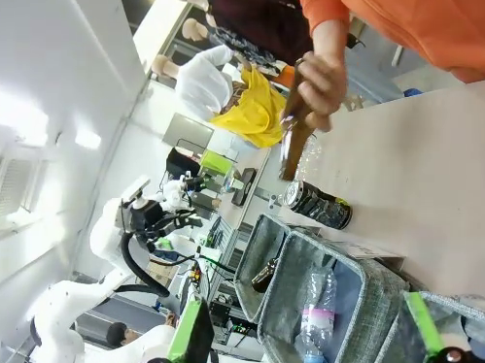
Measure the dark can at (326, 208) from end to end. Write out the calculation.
True size ≈ 13.6 cm
Opposite edges: (286, 190), (349, 219)
Size in the image = √((349 - 286)² + (219 - 190)²) = 69 px
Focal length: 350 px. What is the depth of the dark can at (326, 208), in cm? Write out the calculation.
Depth = focal length · true size / size in the image = 350 · 13.6 / 69 = 69.0 cm
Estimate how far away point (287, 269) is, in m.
0.657
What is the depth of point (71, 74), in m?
2.575
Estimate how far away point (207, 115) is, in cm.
243.6
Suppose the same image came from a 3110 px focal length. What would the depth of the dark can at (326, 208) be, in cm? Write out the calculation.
Depth = focal length · true size / size in the image = 3110 · 13.6 / 69 = 613.0 cm
